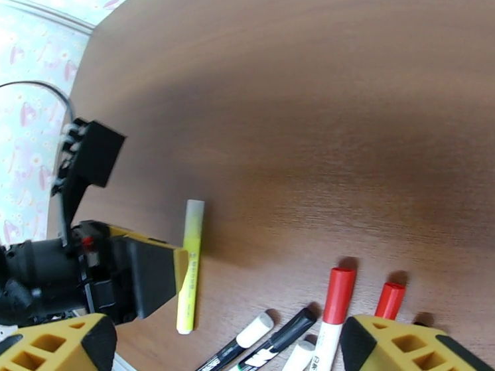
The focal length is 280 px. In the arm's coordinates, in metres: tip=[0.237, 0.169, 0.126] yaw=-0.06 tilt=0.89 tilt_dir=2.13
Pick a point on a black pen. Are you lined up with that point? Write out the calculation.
Black pen: pixel (287, 335)
Spot straight below the gripper: (329, 287)
Gap right in the picture: about -0.032 m
Gap up in the picture: about -0.040 m
Picture right, in the arm's axes = (cos(yaw), sin(yaw)) = (cos(-0.06), sin(-0.06)) = (0.998, -0.060)
Picture up, in the arm's axes = (-sin(yaw), cos(yaw)) = (0.060, 0.998)
Move = gap right * picture right + gap up * picture up = -0.032 * (0.998, -0.060) + (-0.040) * (0.060, 0.998) = (-0.034, -0.038) m
New position = tip + move = (0.237, 0.169) + (-0.034, -0.038) = (0.203, 0.131) m
Length of the move = sqrt((-0.034)^2 + (-0.038)^2) = 0.051 m
Lined up (within 0.02 m)? 0.051 >= 0.02, so no
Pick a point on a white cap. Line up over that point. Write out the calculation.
White cap: pixel (261, 325)
Spot straight below the gripper: (329, 287)
Gap right in the picture: about -0.057 m
Gap up in the picture: about -0.035 m
Picture right, in the arm's axes = (cos(yaw), sin(yaw)) = (cos(-0.06), sin(-0.06)) = (0.998, -0.060)
Picture up, in the arm's axes = (-sin(yaw), cos(yaw)) = (0.060, 0.998)
Move = gap right * picture right + gap up * picture up = -0.057 * (0.998, -0.060) + (-0.035) * (0.060, 0.998) = (-0.059, -0.032) m
New position = tip + move = (0.237, 0.169) + (-0.059, -0.032) = (0.178, 0.137) m
Length of the move = sqrt((-0.059)^2 + (-0.032)^2) = 0.067 m
Already lined up (within 0.02 m)? 0.067 >= 0.02, so no
